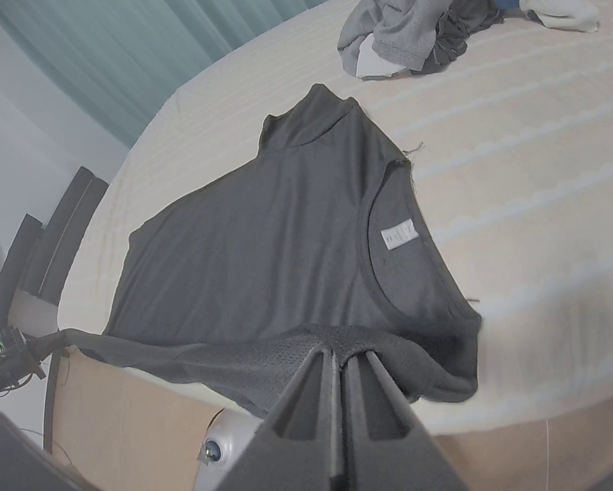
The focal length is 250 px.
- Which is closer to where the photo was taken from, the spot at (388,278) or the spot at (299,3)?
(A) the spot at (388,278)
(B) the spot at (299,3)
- (A)
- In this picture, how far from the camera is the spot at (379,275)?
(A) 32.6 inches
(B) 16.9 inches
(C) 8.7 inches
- (C)
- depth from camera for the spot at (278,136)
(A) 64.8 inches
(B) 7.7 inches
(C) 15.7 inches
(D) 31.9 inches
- (C)
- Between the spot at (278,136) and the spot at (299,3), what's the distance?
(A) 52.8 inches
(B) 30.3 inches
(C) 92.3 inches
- (A)
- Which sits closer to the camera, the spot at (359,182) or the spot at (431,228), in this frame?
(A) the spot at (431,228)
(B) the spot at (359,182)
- (A)
